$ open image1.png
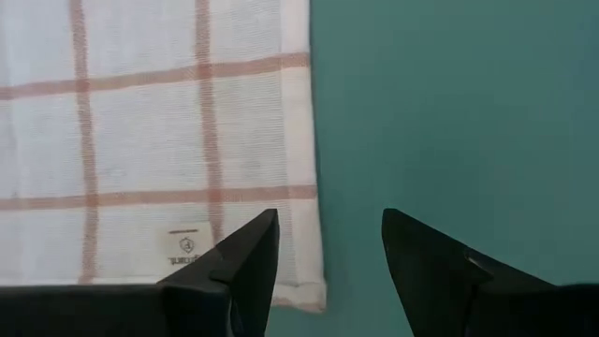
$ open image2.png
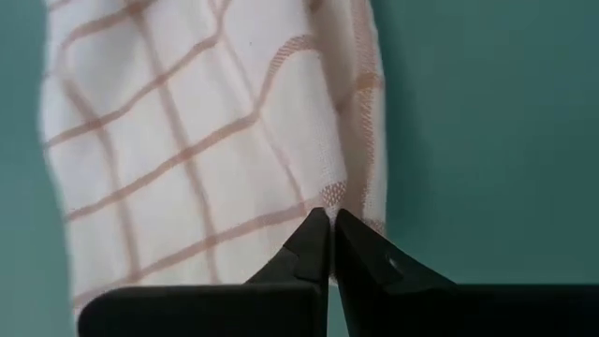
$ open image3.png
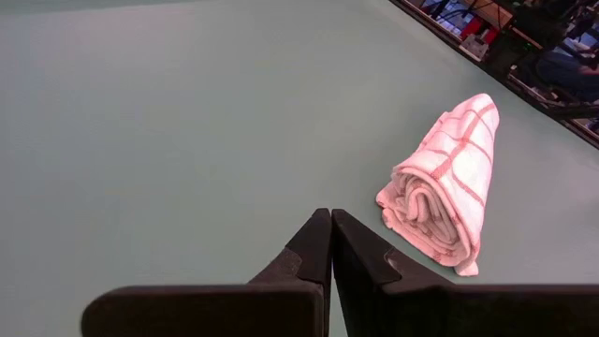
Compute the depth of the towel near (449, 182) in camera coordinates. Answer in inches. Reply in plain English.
Depth: 8.9 inches.

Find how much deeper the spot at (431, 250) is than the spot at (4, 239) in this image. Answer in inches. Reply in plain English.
4.1 inches more distance.

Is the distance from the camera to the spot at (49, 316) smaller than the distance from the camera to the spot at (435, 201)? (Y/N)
Y

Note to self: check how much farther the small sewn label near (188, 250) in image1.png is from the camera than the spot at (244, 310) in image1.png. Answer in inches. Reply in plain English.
Roughly 3.3 inches farther from the camera.

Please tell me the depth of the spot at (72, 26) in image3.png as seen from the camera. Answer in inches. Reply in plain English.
Close to 9.5 inches.

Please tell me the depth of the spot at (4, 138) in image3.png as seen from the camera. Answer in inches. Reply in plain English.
Estimated at 6.5 inches.

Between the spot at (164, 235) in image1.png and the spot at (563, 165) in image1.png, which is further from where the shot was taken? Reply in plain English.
The spot at (164, 235) in image1.png, by depth.

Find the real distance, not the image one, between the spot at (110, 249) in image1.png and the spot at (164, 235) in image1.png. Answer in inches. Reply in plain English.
Around 1.2 inches.

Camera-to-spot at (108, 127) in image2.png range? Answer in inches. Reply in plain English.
8.2 inches from the camera.

